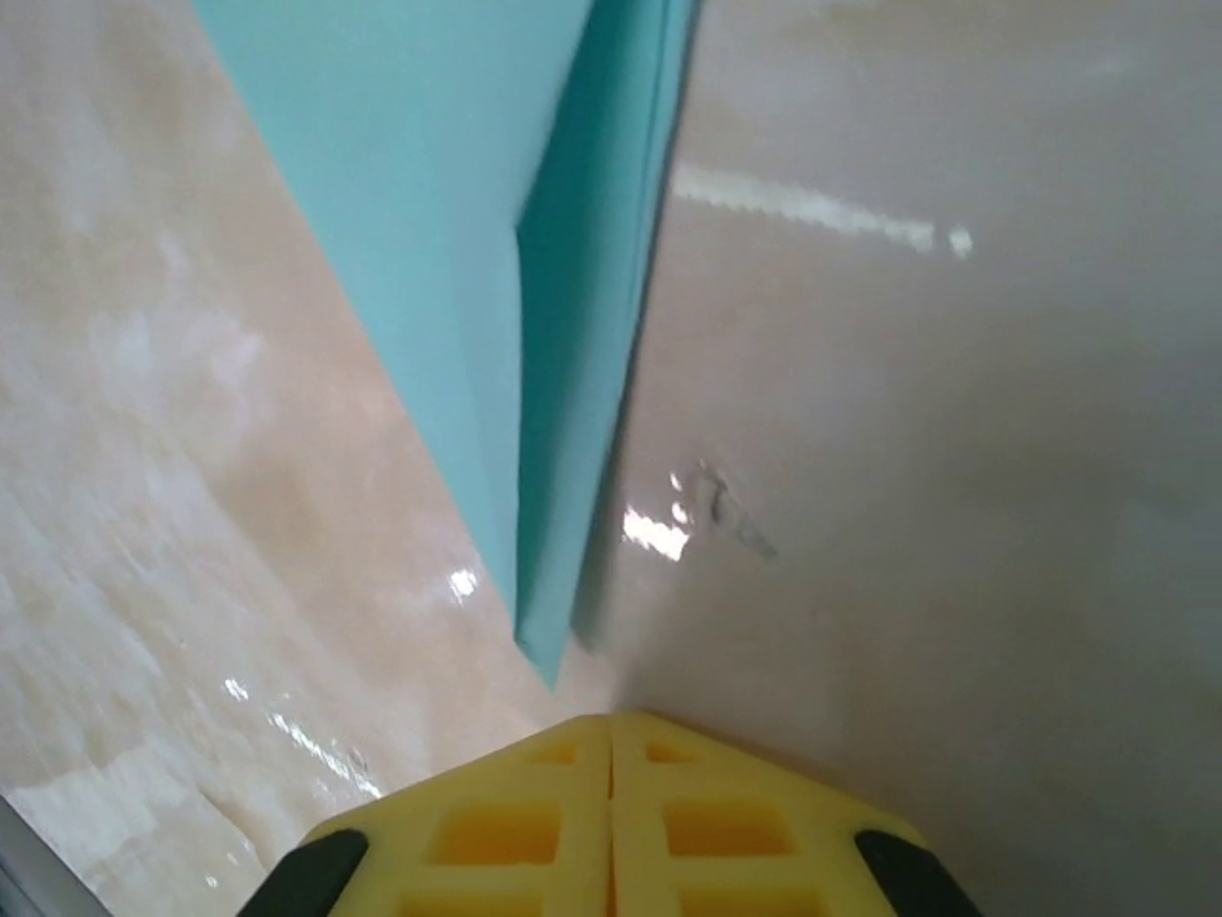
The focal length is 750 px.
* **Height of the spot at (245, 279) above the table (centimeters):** 0.0
